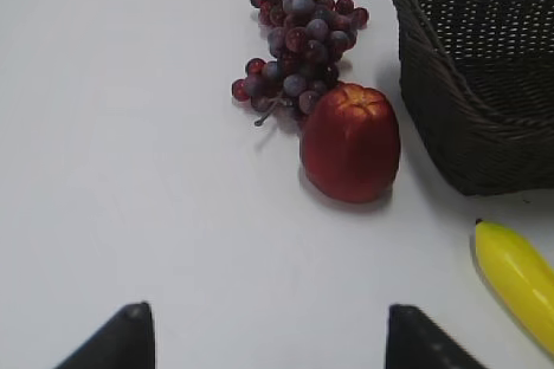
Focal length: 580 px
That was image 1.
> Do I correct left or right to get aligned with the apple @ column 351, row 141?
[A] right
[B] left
A
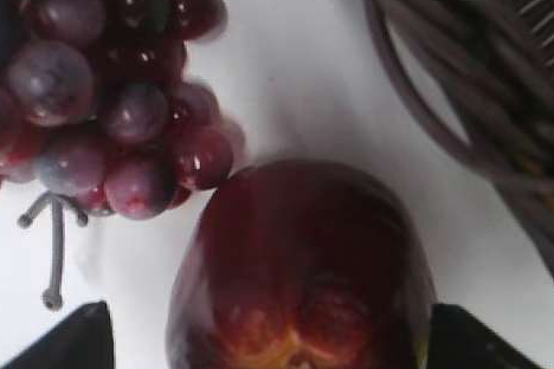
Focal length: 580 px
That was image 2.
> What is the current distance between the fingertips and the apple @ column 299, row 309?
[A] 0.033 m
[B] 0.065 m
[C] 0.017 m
C
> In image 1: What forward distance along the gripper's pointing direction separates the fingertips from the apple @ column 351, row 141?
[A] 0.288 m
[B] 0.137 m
A
